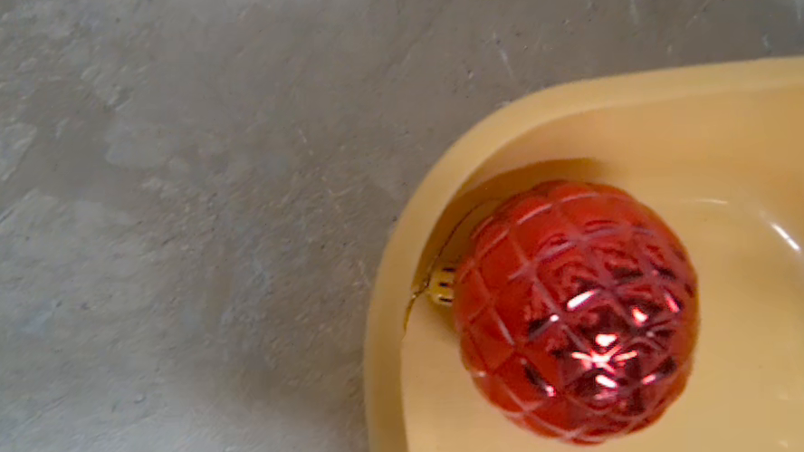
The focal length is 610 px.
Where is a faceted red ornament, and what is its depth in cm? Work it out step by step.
Pixel: (572, 276)
Edge pixels: (454, 312), (697, 312)
Apparent size = 697 - 454 = 243 px
Actual size ≈ 5.1 cm
Depth = focal length × actual size / apparent size = 610 × 5.1 / 243 = 12.8 cm
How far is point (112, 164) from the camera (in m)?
0.161
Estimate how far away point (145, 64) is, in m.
0.167
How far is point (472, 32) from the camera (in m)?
0.185
